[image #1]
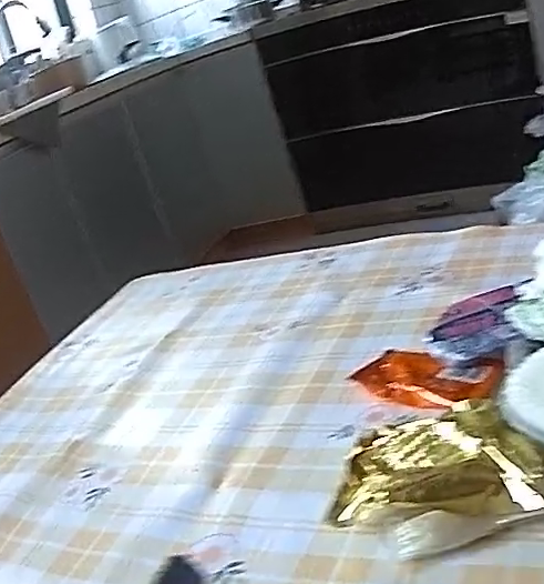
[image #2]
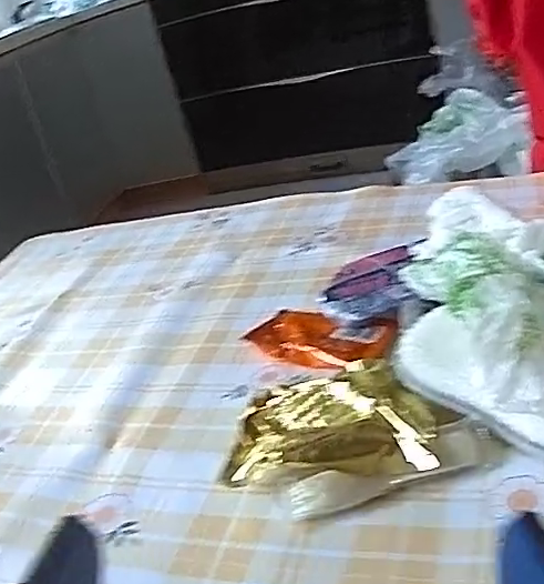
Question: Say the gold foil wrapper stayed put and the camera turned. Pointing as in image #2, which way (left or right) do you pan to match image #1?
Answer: left

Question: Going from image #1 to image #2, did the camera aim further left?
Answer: no

